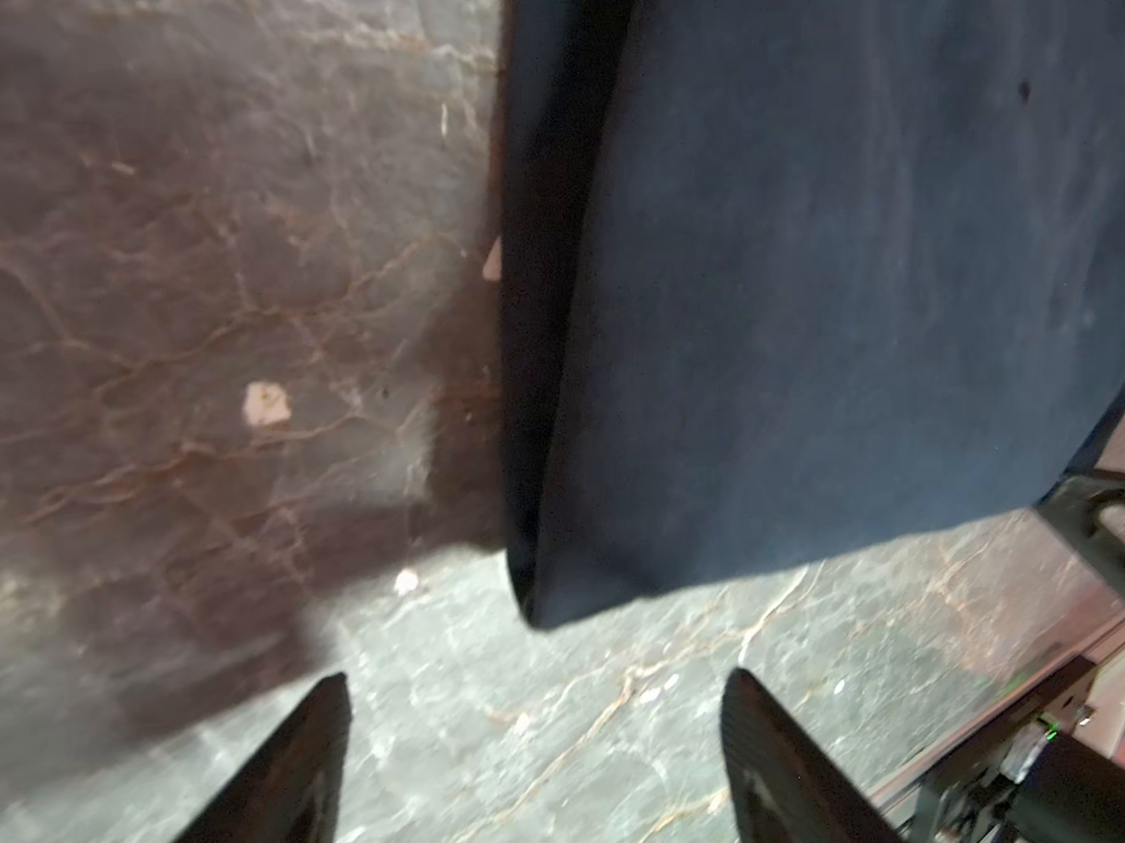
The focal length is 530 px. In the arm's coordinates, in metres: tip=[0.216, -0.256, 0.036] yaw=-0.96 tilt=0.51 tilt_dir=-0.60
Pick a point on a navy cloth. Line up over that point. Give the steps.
Navy cloth: pixel (889, 176)
Spot straight below the gripper: (472, 608)
Gap right in the image ≈ 0.087 m
Gap up in the image ≈ 0.086 m
Image right, in the arm's axes = (cos(yaw), sin(yaw)) = (cos(-0.96), sin(-0.96)) = (0.574, -0.819)
Image up, in the arm's axes = (-sin(yaw), cos(yaw)) = (0.819, 0.574)
Move = gap right × image right + gap up × image up = 0.087 × (0.574, -0.819) + 0.086 × (0.819, 0.574) = (0.120, -0.022) m
New position = tip + move = (0.216, -0.256) + (0.120, -0.022) = (0.336, -0.278) m
Distance to move = √(0.120² + (-0.022)²) = 0.122 m
Already lined up (within 0.02 m)? 0.122 ≥ 0.02, so no
